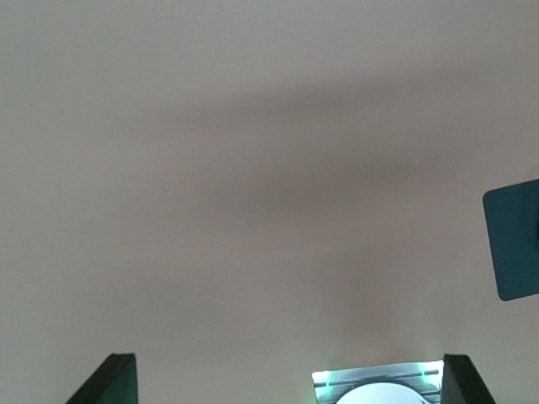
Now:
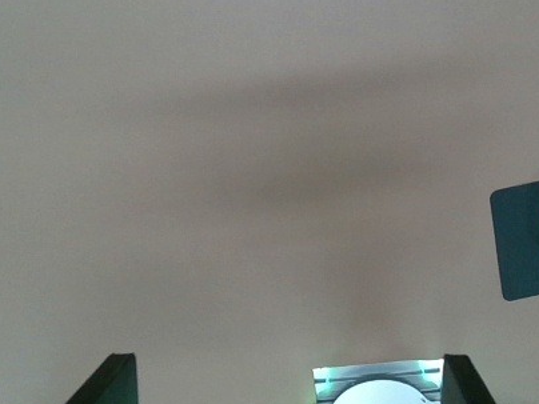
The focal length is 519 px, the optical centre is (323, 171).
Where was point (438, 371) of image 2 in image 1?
[437, 372]
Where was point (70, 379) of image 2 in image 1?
[72, 387]
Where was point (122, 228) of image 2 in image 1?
[120, 236]
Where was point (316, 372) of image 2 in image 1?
[316, 376]
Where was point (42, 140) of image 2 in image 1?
[39, 151]
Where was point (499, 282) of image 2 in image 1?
[495, 282]
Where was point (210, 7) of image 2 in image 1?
[200, 17]
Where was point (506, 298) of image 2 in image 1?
[502, 298]
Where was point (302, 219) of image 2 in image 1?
[297, 223]
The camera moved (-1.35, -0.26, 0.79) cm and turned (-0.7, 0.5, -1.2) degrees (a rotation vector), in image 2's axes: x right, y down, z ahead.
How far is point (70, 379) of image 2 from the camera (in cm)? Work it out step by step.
In image 1: (72, 387)
Lens distortion: small
Without the rotation = (72, 387) rotated by (0.7, -0.5, 1.2) degrees = (63, 375)
Parallax in x = 63 − 70 = -7 px, too small to triangulate
Depth by eye ≈ 70.6 cm
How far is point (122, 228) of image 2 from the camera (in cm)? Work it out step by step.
In image 1: (120, 236)
Lens distortion: small
Without the rotation = (120, 236) rotated by (0.7, -0.5, 1.2) degrees = (114, 225)
Parallax in x = 114 − 122 = -8 px, too small to triangulate
Depth by eye ≈ 61.8 cm
